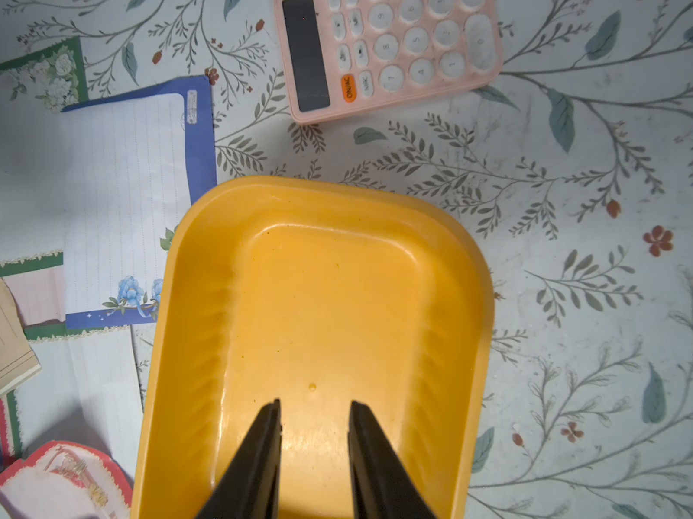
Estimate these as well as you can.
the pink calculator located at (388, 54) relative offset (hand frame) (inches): right by 2, up by 4, forward by 6
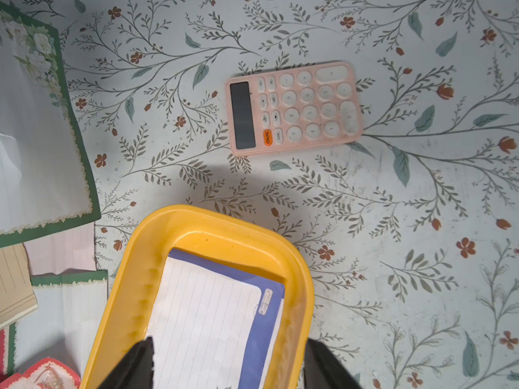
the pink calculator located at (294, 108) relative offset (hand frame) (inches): right by 2, up by 2, forward by 9
